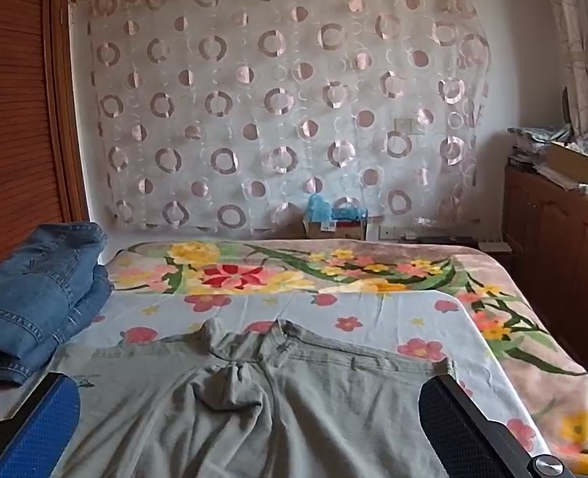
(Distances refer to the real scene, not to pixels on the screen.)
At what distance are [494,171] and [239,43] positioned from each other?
1444mm

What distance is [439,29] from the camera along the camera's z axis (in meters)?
1.849

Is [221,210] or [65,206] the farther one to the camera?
[221,210]

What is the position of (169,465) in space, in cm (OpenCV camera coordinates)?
(-8.5, 16.0, 26.0)

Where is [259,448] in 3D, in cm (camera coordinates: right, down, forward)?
(-2.2, 15.1, 28.0)

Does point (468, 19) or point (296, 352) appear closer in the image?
point (296, 352)

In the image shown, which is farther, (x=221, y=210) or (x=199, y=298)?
(x=221, y=210)

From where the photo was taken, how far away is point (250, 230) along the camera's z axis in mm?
2288

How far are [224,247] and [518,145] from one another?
4.926ft

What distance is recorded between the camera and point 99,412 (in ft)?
1.032

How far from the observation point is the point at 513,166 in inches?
74.99

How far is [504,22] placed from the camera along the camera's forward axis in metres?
1.776

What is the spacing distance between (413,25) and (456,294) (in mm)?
1432

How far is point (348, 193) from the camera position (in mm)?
2167

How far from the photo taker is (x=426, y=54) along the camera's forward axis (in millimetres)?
1895

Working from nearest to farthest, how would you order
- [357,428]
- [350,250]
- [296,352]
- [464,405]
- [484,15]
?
[464,405] → [357,428] → [296,352] → [350,250] → [484,15]

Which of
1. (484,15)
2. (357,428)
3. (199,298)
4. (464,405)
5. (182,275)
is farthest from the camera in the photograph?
(484,15)

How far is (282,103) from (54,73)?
113.1 cm

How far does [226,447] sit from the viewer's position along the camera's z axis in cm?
27.9

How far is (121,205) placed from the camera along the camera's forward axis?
91.97 inches

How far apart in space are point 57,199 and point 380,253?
3.883 ft

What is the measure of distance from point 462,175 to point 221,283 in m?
1.388

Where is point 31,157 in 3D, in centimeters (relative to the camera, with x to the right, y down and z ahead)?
(-87.6, -29.0, 122.2)
